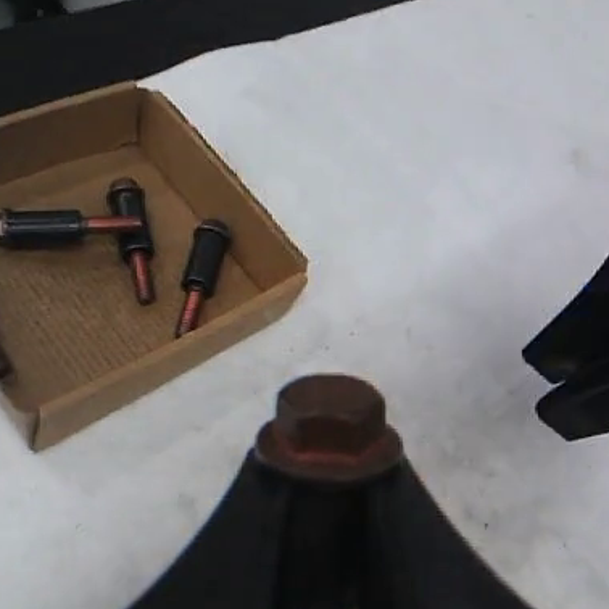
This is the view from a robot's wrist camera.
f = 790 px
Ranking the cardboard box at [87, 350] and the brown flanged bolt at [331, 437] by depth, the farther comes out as the cardboard box.
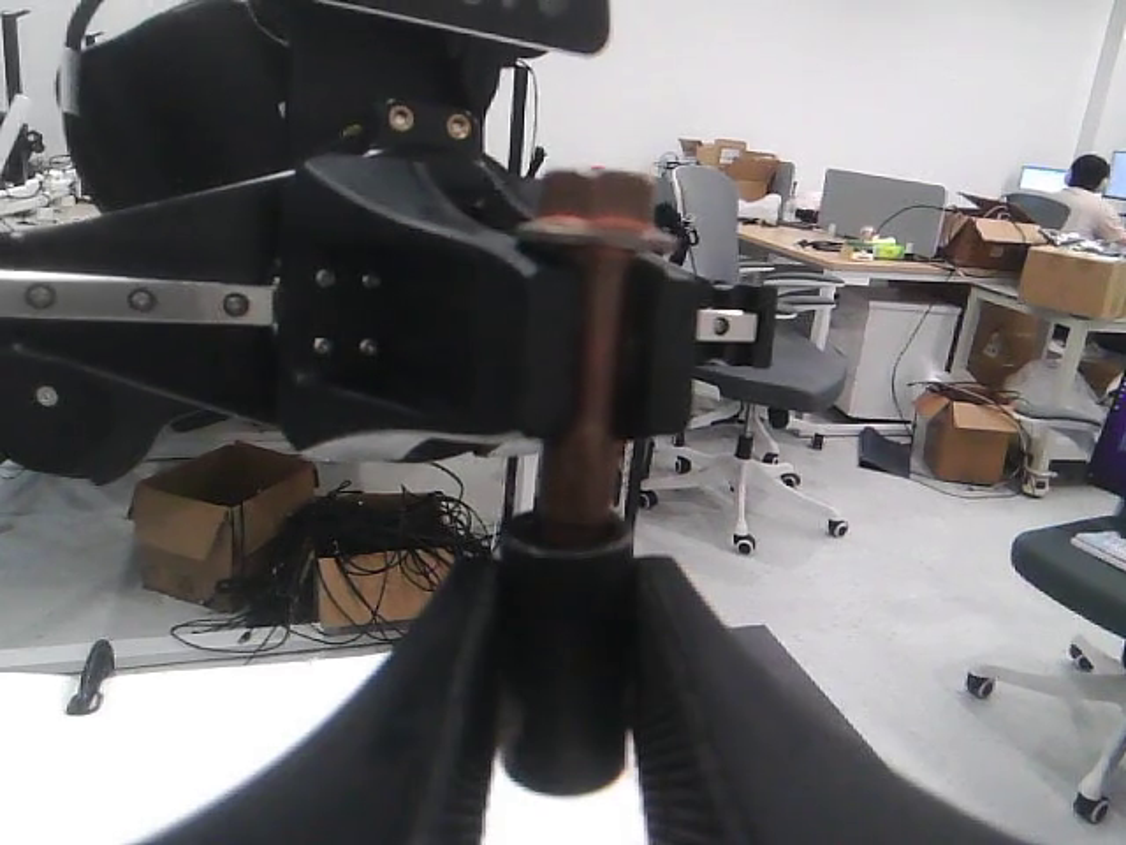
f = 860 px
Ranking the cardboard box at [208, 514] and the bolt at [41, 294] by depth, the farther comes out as the cardboard box.
